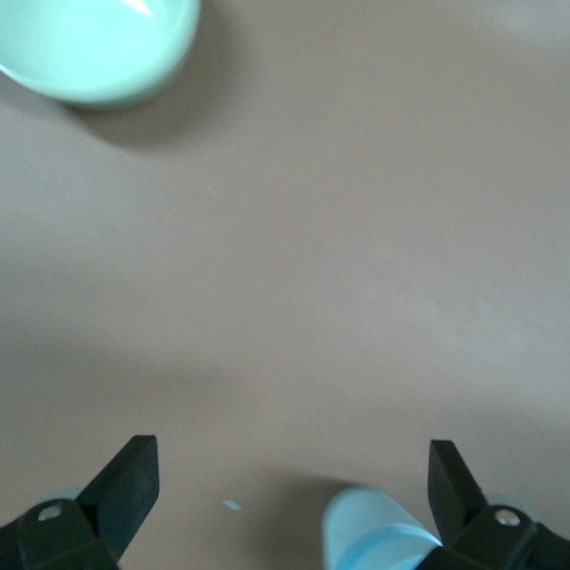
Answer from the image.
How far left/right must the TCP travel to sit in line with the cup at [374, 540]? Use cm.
right by 3.9
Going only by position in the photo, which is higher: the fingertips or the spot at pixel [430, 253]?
the spot at pixel [430, 253]
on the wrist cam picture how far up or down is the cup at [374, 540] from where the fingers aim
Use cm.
down by 8.6
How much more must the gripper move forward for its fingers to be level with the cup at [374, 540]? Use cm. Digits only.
8.5
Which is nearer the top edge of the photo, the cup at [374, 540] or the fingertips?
the fingertips
